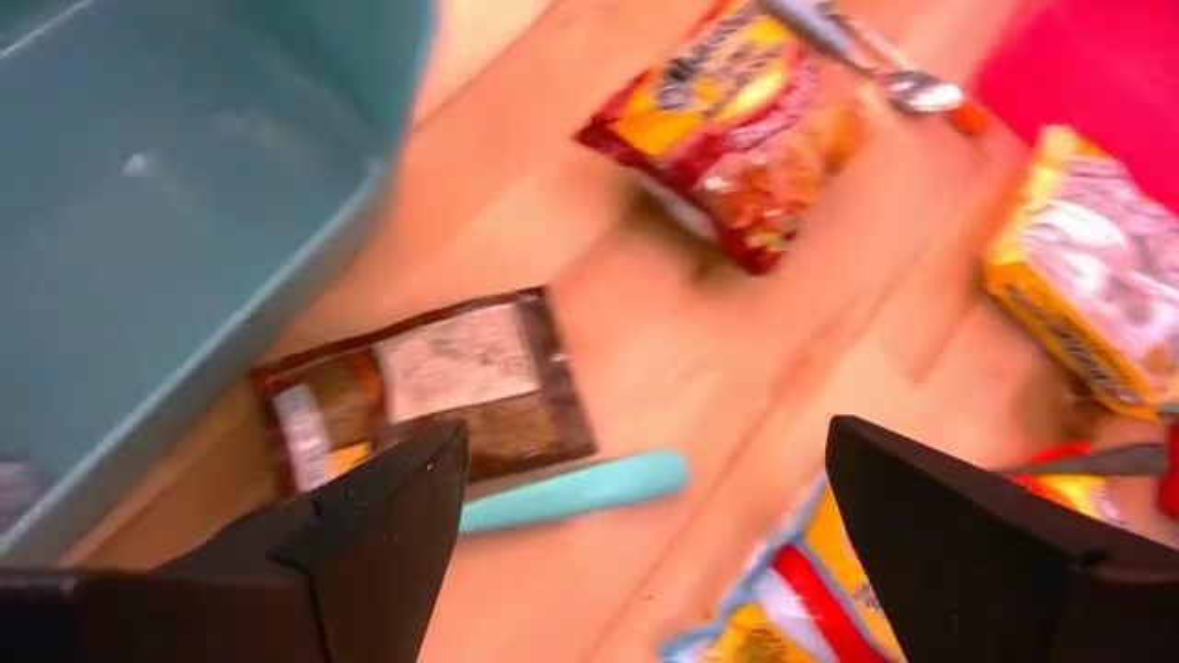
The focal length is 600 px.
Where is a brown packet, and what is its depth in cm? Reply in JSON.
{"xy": [468, 361], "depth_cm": 24.6}
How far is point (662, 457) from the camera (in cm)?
25.8
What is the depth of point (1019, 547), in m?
0.06
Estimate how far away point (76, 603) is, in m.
0.04
